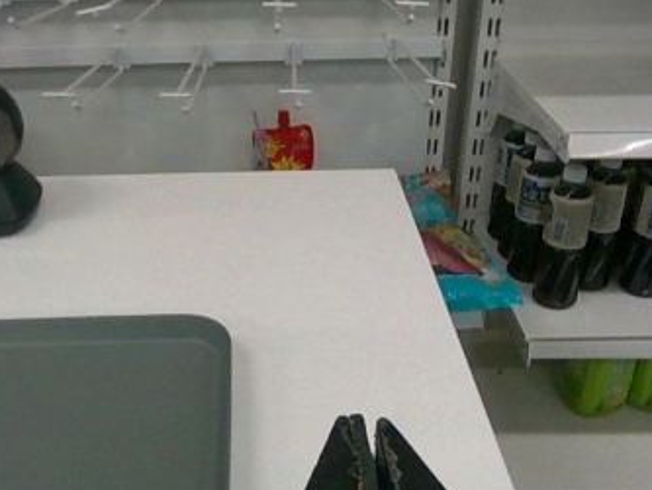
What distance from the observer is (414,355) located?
1.776 feet

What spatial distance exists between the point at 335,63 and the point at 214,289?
69.7cm

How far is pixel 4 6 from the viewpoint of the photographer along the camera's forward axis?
113.0 centimetres

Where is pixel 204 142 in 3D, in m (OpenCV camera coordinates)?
(-0.196, -0.165, 1.260)

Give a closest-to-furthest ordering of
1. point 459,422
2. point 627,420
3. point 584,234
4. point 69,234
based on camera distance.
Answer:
point 459,422
point 69,234
point 584,234
point 627,420

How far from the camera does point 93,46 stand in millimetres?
1166

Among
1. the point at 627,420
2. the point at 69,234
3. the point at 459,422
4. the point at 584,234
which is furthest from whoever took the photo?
the point at 627,420

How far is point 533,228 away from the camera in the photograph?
3.762 feet

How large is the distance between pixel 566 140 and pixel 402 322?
47.3 centimetres

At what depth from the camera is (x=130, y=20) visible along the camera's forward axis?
45.47 inches

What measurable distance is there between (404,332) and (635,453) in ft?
2.872

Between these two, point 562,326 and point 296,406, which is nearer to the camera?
point 296,406

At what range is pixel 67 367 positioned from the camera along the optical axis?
1.685 feet

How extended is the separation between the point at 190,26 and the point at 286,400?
81.5cm

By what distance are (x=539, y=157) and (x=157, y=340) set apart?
0.756 metres

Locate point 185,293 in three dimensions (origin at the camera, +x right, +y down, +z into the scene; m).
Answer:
(-0.109, 0.037, 0.603)

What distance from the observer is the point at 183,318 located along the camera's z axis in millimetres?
544

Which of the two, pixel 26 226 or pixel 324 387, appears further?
pixel 26 226

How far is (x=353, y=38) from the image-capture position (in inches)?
47.14

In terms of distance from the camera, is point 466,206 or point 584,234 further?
point 466,206

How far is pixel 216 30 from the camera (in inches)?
46.11

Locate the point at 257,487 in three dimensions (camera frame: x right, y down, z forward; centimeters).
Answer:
(-3.8, 13.3, 42.6)

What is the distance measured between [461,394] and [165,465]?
19.2 cm
